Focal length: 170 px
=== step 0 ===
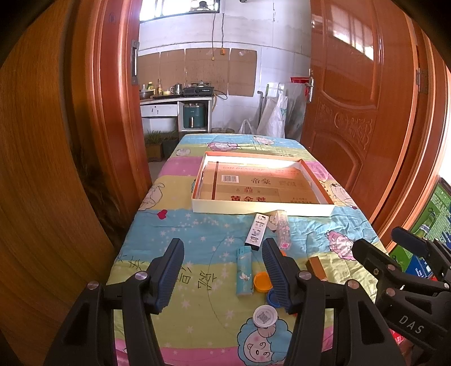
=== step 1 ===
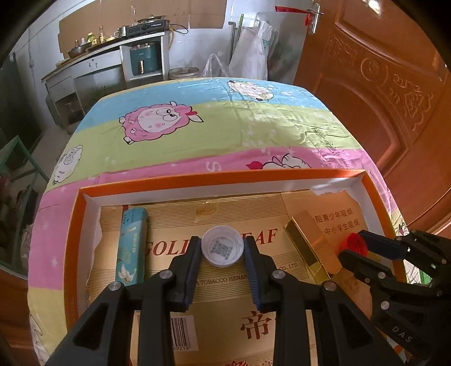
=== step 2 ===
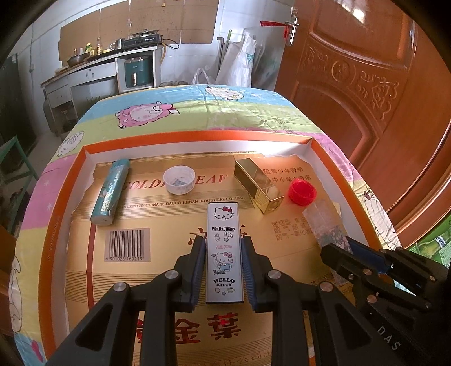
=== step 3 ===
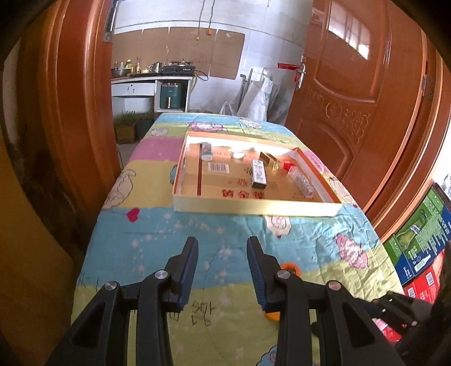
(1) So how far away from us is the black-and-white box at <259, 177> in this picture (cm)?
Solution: 31.4 centimetres
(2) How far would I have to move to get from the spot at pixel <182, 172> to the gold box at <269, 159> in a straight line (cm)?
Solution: 19.3 centimetres
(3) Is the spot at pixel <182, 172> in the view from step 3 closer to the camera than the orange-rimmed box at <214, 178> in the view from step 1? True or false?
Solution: false
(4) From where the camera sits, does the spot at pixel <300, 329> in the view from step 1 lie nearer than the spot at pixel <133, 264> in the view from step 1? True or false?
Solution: true
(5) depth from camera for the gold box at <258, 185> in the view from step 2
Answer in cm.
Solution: 15.2 centimetres
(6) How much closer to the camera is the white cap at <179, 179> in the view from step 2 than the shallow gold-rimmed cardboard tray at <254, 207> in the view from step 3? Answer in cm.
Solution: 9.2 centimetres
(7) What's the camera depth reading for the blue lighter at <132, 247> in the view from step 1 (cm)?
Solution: 11.0 centimetres
